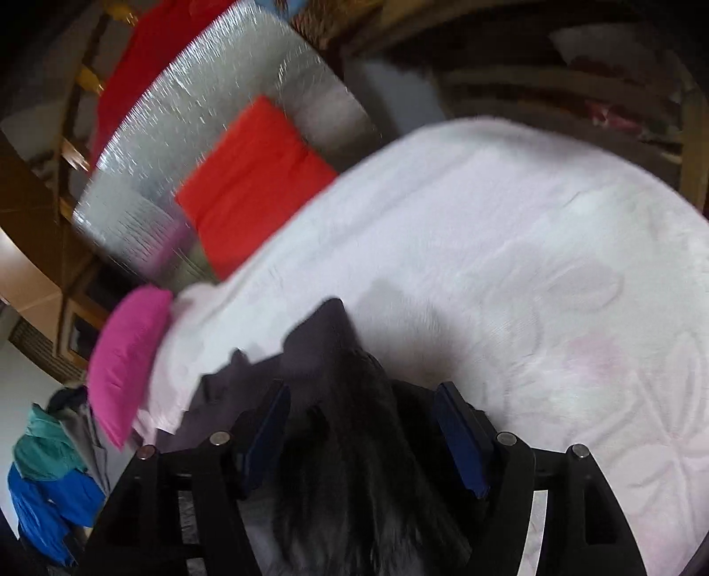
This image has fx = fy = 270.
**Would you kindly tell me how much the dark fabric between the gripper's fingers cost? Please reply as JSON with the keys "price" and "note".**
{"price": null, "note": "The price of the dark fabric can't be told from the photo."}

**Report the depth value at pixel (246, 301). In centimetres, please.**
42.7 cm

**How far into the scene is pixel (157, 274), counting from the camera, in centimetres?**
80.5 cm

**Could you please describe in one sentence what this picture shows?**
A black gripper is held over dark, crumpled fabric on a bed with a pale floral cover, with colourful cushions and a shiny silver panel in the background.

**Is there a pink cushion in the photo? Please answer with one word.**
Yes

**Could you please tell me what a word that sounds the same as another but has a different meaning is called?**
Such a word is called a homophone.

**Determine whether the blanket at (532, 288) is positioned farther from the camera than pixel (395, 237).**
no

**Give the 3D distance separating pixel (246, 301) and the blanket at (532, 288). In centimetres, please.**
40.8 cm

